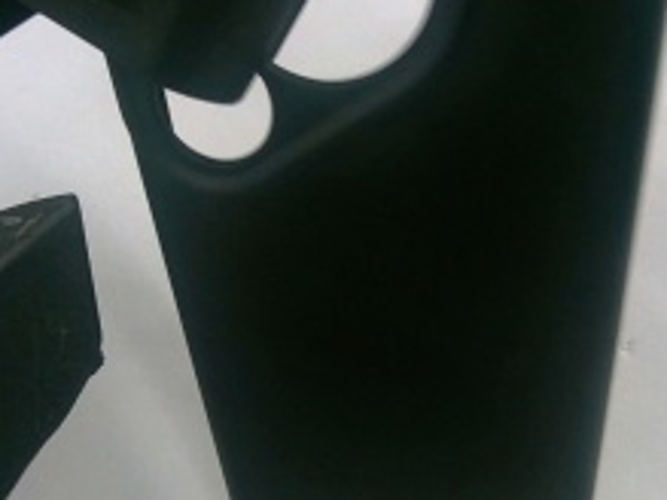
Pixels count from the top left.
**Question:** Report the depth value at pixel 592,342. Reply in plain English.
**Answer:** Depth: 8.5 cm.

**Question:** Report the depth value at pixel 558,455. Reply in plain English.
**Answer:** Depth: 10.4 cm.

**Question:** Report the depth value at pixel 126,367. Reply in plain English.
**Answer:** Depth: 26.0 cm.

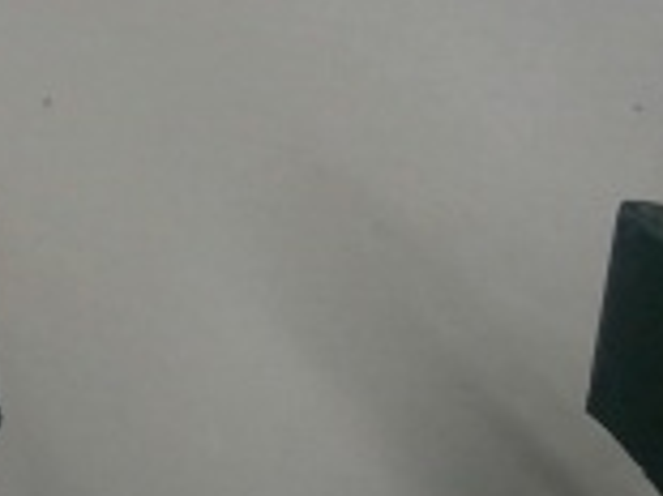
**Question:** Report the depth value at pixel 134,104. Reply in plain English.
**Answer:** Depth: 18.3 cm.

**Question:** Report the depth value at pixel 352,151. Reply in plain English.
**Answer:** Depth: 17.0 cm.

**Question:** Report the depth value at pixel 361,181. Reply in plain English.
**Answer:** Depth: 16.7 cm.

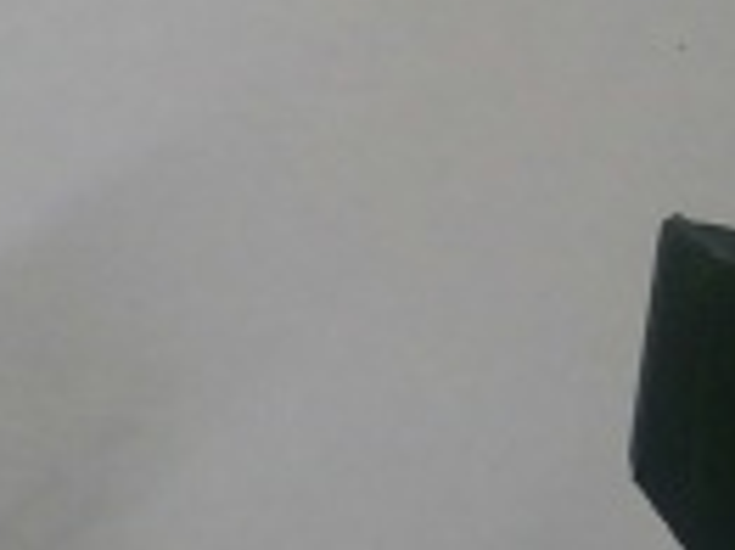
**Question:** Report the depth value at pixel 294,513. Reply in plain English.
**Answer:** Depth: 16.9 cm.

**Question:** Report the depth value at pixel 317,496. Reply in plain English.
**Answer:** Depth: 17.2 cm.

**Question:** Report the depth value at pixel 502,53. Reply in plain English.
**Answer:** Depth: 23.3 cm.

